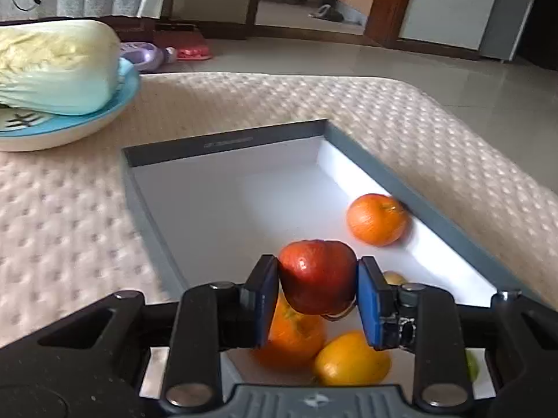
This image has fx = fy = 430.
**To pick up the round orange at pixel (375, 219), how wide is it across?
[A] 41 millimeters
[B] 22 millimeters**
[A] 41 millimeters

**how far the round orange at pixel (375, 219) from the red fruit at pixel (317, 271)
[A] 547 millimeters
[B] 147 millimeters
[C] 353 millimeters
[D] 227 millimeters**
[B] 147 millimeters

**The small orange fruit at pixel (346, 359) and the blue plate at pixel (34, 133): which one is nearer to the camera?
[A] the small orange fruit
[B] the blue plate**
[A] the small orange fruit

